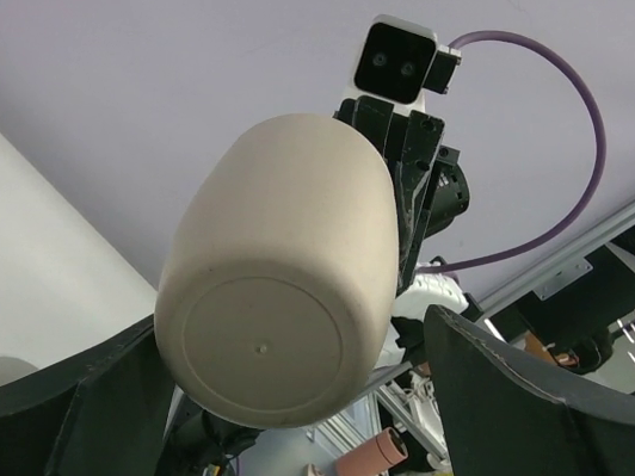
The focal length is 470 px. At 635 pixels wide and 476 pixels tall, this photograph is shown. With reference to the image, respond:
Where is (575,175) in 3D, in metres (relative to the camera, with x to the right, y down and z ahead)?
(0.434, -0.104, 0.802)

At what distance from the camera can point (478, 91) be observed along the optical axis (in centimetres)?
76.0

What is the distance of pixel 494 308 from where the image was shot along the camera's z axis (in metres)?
0.876

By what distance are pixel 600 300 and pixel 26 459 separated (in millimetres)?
1052

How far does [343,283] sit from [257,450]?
0.735m

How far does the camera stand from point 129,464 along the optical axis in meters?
0.101

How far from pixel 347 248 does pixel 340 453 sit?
96.8cm

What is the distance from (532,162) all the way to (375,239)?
0.767 meters

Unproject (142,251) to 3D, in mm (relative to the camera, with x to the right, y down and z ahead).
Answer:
(-321, 24, 840)

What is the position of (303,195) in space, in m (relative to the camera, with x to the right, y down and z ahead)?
(-0.004, -0.011, 0.117)

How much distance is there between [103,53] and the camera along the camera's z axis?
740mm

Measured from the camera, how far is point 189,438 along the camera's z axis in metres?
0.574

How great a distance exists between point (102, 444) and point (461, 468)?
82 millimetres

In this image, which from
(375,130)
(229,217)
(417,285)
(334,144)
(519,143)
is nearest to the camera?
(229,217)

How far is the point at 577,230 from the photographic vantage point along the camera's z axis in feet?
2.765

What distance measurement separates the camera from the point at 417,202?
269mm

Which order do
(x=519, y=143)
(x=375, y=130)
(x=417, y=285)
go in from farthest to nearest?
(x=519, y=143)
(x=417, y=285)
(x=375, y=130)

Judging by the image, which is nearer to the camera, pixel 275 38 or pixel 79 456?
pixel 79 456

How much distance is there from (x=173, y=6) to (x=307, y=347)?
2.479 feet

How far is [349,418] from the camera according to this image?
1098mm

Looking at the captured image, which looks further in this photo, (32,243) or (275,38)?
(275,38)

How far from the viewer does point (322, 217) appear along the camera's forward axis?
0.112 meters

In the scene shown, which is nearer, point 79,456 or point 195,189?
point 79,456
